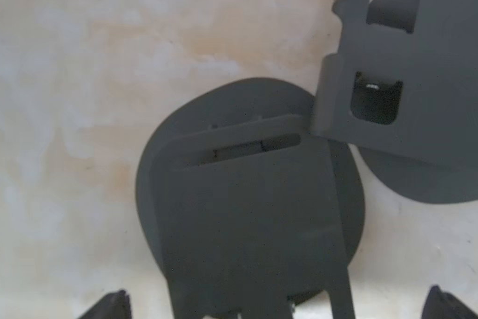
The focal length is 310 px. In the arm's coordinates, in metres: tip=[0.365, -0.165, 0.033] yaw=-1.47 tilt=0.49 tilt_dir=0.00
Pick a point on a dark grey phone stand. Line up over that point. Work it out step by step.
Dark grey phone stand: pixel (445, 86)
Spot straight below the gripper: (269, 302)
Offset right in the image ≈ 0.057 m
Offset up in the image ≈ 0.063 m
Image right, in the arm's axes = (cos(yaw), sin(yaw)) = (cos(-1.47), sin(-1.47)) = (0.101, -0.995)
Image up, in the arm's axes = (-sin(yaw), cos(yaw)) = (0.995, 0.101)
Move = offset right × image right + offset up × image up = 0.057 × (0.101, -0.995) + 0.063 × (0.995, 0.101) = (0.068, -0.050) m
Target = tip + move = (0.365, -0.165) + (0.068, -0.050) = (0.433, -0.215) m
Length of the move = √(0.068² + (-0.050)²) = 0.084 m
Lined up before the move (within 0.02 m)? 0.084 ≥ 0.02, so no
